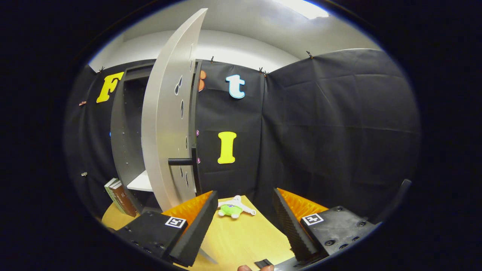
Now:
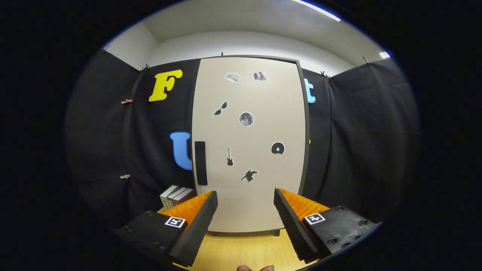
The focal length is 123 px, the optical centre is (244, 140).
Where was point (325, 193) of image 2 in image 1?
[261, 187]
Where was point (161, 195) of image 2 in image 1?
[105, 188]
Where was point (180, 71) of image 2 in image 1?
[122, 73]
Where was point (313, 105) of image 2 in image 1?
[240, 100]
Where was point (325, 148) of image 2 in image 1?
[253, 142]
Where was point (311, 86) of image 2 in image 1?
[242, 82]
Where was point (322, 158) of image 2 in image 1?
[251, 151]
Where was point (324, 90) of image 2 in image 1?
[257, 86]
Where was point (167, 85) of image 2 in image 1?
[110, 86]
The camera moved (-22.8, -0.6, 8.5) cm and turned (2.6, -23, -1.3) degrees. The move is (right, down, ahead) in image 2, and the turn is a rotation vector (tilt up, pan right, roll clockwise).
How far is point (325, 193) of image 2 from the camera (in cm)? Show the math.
Same point in image 1: (261, 187)
Lens distortion: too large to triangulate
Depth by eye ~ 103.0 cm
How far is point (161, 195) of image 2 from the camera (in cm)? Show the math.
Same point in image 1: (105, 188)
Lens distortion: too large to triangulate
Depth by eye ~ 45.5 cm
